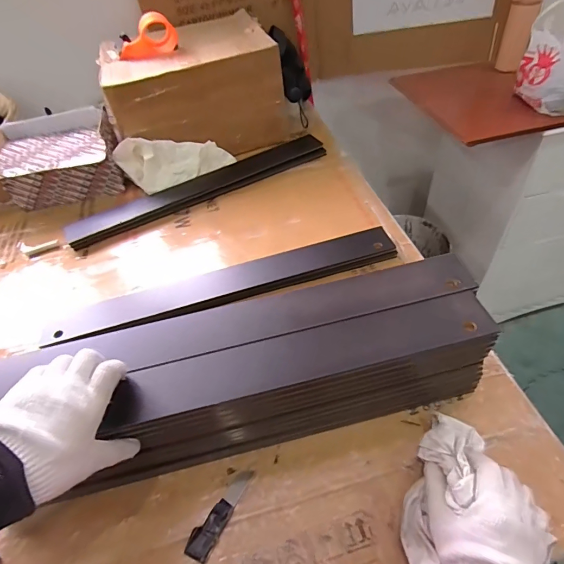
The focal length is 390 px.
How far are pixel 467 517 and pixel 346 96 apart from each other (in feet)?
3.642

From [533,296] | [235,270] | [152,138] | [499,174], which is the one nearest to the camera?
[235,270]

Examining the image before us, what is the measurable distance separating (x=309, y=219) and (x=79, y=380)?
0.521 metres

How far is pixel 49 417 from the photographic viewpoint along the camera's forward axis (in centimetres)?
32.9

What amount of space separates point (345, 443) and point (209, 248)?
423 millimetres

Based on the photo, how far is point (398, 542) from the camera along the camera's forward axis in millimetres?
405

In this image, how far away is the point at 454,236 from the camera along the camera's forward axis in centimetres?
121.0

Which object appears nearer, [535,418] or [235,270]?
[535,418]

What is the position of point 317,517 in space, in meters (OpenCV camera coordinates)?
(0.039, 0.258, 0.434)

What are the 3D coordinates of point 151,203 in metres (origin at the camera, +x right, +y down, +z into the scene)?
(-0.277, -0.167, 0.830)

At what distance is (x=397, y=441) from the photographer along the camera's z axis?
479 millimetres

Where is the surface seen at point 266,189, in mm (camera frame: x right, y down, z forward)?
(-34, -203, 848)

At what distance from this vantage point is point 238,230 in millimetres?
758

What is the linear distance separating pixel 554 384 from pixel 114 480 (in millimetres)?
1336

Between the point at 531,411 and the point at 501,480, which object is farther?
the point at 531,411

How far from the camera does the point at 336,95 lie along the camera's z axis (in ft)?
3.778

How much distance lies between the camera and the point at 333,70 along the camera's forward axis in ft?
3.581

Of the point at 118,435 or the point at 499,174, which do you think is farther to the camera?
the point at 499,174

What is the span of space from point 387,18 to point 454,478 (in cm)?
107.7

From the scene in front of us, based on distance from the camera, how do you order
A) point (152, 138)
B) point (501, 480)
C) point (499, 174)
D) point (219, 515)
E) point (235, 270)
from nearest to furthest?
point (501, 480) < point (219, 515) < point (235, 270) < point (152, 138) < point (499, 174)

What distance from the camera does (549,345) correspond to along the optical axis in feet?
4.466

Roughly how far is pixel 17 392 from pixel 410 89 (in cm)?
110.8

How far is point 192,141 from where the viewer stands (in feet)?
2.823
